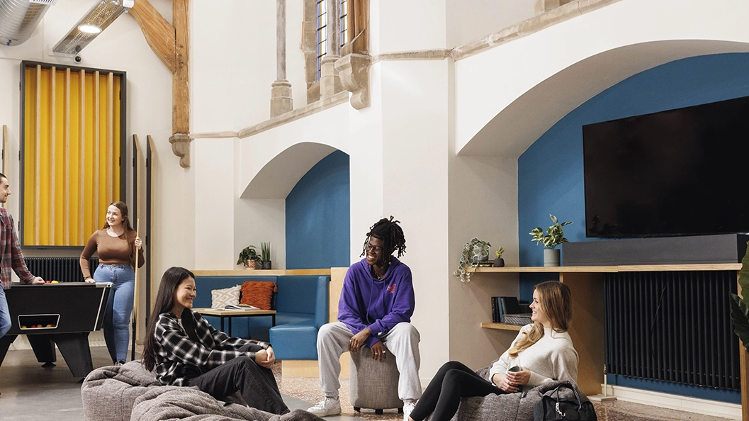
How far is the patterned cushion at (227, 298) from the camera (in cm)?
880.5
